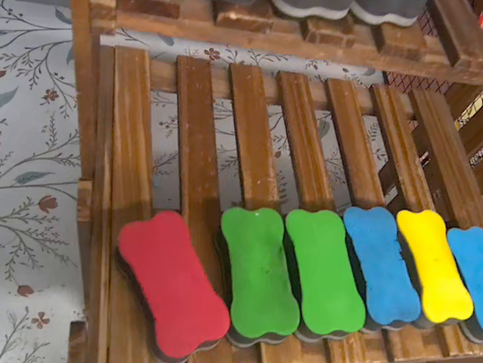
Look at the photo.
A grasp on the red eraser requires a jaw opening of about 33 millimeters.
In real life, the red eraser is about 67 millimeters long.
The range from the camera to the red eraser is 239 millimeters.
